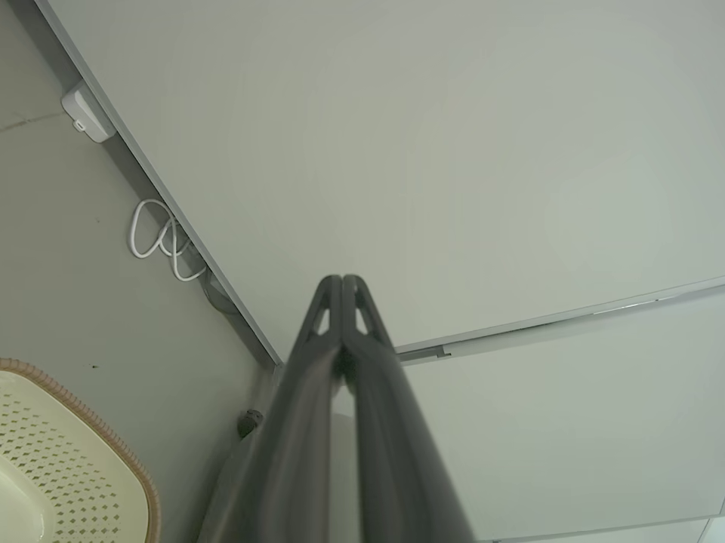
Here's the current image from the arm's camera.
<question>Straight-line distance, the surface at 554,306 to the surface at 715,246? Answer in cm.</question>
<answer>I'd say 32.7 centimeters.</answer>
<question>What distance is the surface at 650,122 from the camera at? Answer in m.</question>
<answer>About 0.608 meters.</answer>
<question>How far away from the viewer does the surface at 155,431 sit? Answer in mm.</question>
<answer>Close to 636 millimeters.</answer>
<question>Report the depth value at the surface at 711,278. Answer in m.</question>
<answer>Estimated at 0.781 meters.</answer>
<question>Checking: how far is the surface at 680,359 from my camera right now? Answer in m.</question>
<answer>It's about 0.901 meters away.</answer>
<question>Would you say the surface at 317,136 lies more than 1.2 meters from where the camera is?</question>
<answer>Nope.</answer>
